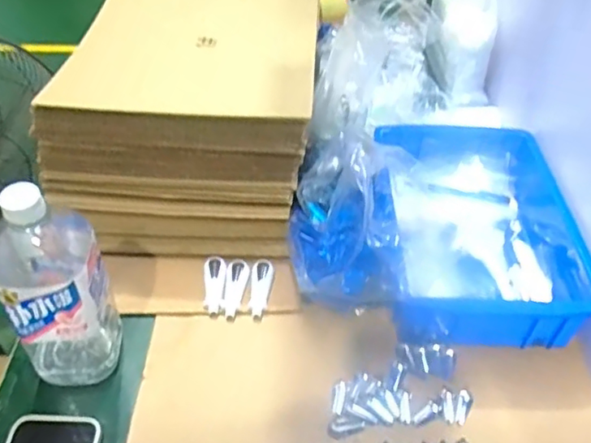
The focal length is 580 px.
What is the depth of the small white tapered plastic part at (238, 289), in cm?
67.1
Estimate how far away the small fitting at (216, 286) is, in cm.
67.5
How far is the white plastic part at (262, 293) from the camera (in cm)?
67.5
